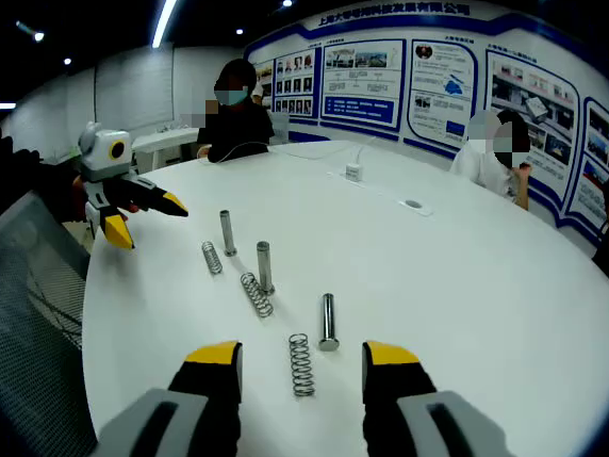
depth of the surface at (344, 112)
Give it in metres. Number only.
2.42
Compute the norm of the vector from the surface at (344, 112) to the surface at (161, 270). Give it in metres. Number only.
2.71
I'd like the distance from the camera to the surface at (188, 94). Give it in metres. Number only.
3.37
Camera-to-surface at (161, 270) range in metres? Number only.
0.23
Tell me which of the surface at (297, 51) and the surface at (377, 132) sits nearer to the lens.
surface at (377, 132)
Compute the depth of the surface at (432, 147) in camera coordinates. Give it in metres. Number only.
1.77
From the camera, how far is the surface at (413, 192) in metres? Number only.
0.52
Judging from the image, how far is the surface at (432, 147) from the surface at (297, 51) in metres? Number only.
2.42
